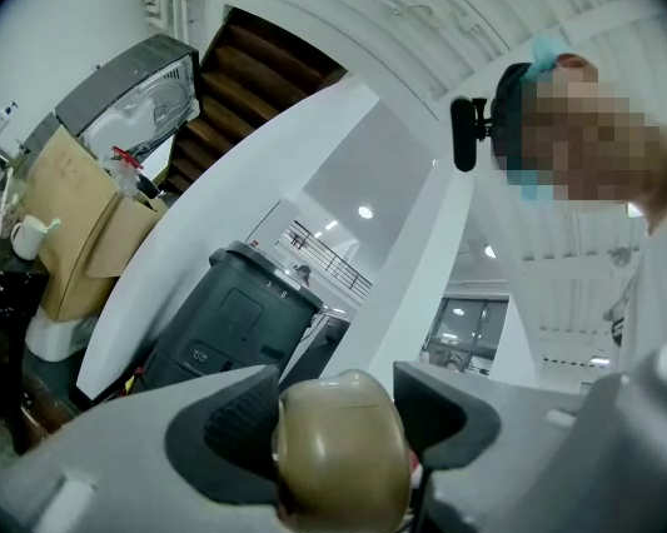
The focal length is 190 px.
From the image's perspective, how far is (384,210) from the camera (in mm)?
5141

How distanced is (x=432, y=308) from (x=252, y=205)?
4.016 feet

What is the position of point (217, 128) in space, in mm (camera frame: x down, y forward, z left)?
(-1459, 1569, 1216)

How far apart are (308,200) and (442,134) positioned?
16.484ft

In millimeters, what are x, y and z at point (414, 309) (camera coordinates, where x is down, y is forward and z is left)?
(163, 671, -309)

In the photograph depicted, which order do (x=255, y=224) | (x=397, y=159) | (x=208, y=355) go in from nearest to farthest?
(x=208, y=355) < (x=255, y=224) < (x=397, y=159)

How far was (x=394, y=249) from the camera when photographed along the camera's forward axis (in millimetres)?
930

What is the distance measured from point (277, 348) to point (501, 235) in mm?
1980

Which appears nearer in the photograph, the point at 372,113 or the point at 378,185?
the point at 372,113

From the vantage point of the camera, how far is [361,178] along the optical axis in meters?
4.731

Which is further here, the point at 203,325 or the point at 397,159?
the point at 397,159

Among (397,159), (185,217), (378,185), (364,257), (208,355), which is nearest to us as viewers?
(185,217)

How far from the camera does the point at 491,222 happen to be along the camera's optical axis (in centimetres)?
134.7

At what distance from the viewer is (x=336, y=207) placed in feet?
19.153

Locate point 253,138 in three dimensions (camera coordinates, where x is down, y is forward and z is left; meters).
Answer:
(-0.545, 0.688, 0.338)

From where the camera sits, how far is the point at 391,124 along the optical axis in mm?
3310

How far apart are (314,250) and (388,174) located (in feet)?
10.047

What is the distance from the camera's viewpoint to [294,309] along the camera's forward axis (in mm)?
833

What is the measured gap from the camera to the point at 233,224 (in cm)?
110.5

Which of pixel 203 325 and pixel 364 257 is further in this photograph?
pixel 364 257

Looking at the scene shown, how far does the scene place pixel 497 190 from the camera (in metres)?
1.117

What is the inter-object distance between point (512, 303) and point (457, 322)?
1875 millimetres

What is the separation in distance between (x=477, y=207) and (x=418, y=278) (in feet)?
4.017
